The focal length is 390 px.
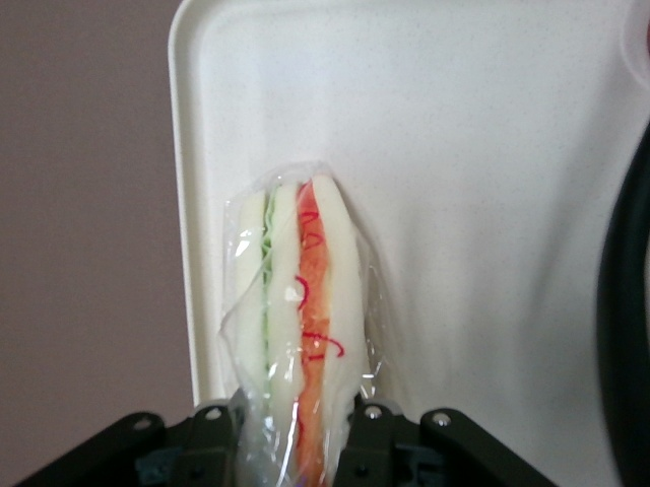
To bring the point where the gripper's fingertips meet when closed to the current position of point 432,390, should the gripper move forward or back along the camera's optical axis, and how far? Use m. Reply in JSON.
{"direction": "forward", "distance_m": 0.027}

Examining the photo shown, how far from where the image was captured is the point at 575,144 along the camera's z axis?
159mm

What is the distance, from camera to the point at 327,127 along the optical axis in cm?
17.7

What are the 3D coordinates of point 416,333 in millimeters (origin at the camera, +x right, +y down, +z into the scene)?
(40, 41, 180)

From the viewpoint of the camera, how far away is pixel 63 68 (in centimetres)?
20.1

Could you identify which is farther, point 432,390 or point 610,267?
point 432,390

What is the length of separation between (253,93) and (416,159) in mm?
81

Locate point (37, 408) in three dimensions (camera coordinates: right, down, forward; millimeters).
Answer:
(-174, 98, 231)

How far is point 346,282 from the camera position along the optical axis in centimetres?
14.6

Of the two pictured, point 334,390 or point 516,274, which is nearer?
point 334,390

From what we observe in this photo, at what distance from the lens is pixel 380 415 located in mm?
106

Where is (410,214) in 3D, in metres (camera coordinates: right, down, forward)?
(0.036, -0.013, 0.174)

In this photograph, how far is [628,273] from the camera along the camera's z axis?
15.4 centimetres

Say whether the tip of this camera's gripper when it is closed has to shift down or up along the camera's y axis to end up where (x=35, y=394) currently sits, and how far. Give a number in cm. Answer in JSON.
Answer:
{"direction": "down", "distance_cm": 3.6}

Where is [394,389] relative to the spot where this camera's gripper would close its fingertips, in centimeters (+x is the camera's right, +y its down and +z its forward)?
(4.0, 1.4, 2.6)

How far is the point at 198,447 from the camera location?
91mm

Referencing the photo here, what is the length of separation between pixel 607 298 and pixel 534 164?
63mm

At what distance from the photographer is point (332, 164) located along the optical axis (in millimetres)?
178

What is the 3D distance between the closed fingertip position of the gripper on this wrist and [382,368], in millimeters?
41

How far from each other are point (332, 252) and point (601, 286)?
0.371 feet

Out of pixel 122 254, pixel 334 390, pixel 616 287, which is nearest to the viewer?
pixel 334 390

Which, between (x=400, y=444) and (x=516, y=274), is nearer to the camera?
(x=400, y=444)

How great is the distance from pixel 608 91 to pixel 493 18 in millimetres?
55

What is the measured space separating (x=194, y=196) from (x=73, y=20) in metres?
0.11

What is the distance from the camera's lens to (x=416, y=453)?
3.85 inches

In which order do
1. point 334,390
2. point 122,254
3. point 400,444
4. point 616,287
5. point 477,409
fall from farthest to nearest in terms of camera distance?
point 122,254 > point 477,409 > point 616,287 > point 334,390 > point 400,444

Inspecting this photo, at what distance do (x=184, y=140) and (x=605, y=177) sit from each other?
0.618 ft
